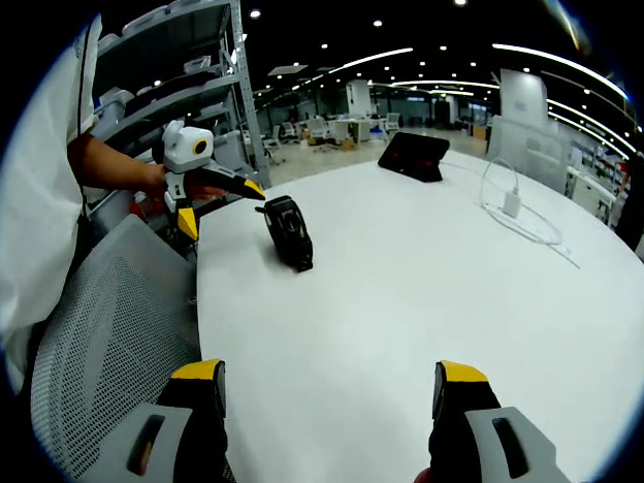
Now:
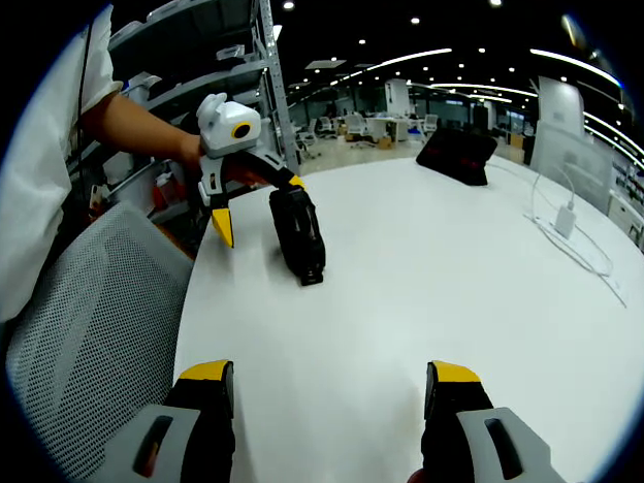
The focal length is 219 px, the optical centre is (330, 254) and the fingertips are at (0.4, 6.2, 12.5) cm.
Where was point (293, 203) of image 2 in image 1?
[287, 210]
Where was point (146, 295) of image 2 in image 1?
[160, 299]
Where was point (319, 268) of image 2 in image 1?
[309, 258]
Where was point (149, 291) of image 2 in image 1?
[162, 295]
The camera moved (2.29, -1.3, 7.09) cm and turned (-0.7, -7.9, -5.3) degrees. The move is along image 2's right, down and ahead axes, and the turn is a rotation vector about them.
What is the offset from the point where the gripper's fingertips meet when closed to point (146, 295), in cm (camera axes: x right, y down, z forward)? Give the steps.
Match in image 1: (160, 299)
Lens distortion: too large to triangulate
Depth by eye ~ 19.7 cm
Right of the camera ~ -22.9 cm
Down from the camera ~ 5.1 cm
From the fingertips = (right, down, depth) - fingertips = (-22.9, 5.1, 19.7) - (0.4, 6.2, 12.5) = (-23.3, -1.1, 7.2) cm
If I closed now, would that point be between the fingertips? no
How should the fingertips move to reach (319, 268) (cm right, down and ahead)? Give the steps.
Match in image 1: (309, 258)
Lens distortion: small
With the camera's turn undone = (309, 258) rotated by (0.7, 7.9, 5.3) degrees = (339, 255)
Disparity in x = 339 - 319 = 20 px
Pixels from centre = 339 - 330 = 9 px
Depth = (focal length * move right - pixels from centre * move ahead) / disparity = (219 * 2.29 - 9 * 7.09) / 20 = (501.51 - 63.81) / 20 = 437.7 / 20 = 21.9 cm
Right of the camera = (x - centre x) * depth / focal length = (319 - 330) * 21.9 / 219 = -1.1 cm
Down from the camera = (y - centre y) * depth / focal length = (268 - 254) * 21.9 / 219 = 1.4 cm
From the fingertips = (right, down, depth) - fingertips = (-1.1, 1.4, 21.9) - (0.4, 6.2, 12.5) = (-1.5, -4.8, 9.4) cm
If I closed now, would that point be between the fingertips? no
